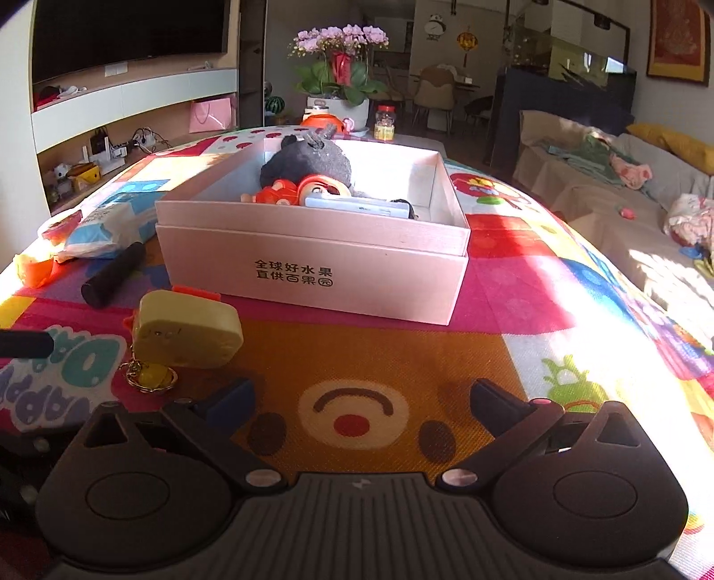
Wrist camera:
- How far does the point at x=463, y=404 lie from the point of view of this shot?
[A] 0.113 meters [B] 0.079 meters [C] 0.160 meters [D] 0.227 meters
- [C] 0.160 meters
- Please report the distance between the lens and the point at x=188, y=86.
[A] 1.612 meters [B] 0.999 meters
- [A] 1.612 meters
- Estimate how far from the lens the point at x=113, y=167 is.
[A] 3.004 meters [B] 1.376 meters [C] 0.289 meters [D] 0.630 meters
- [B] 1.376 meters
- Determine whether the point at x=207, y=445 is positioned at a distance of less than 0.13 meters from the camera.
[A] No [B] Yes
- [B] Yes
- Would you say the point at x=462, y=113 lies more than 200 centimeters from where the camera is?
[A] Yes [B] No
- [A] Yes
